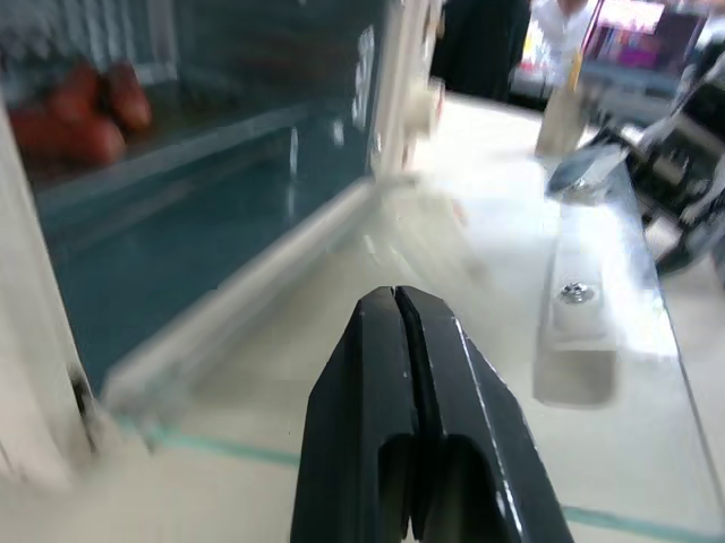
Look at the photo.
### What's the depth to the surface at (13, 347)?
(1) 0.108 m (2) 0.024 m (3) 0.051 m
1

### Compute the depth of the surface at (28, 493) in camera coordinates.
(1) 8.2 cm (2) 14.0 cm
2

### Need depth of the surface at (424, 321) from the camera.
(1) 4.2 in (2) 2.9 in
2

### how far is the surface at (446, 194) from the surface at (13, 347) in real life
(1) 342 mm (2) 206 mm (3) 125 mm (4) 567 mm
1

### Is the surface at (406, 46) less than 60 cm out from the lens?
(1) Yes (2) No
1

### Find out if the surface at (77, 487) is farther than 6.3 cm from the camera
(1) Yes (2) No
1

